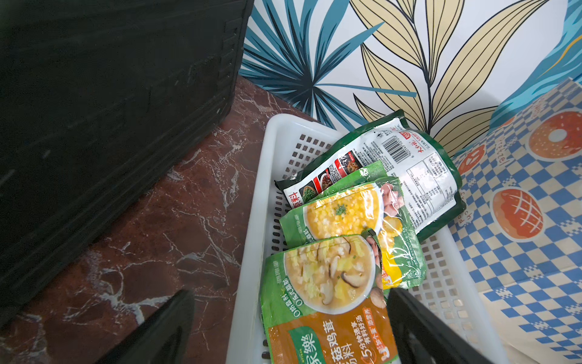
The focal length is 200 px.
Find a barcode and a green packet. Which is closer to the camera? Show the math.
Barcode: at (393, 144), depth ≈ 27.6 cm
Green packet: at (326, 322), depth ≈ 20.4 cm
Compare the depths: 20.4 < 27.6
Closer: green packet
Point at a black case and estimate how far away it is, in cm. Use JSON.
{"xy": [118, 75], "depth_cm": 13.5}
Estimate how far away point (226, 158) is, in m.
0.33
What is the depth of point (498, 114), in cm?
42.6
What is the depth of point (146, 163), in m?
0.21
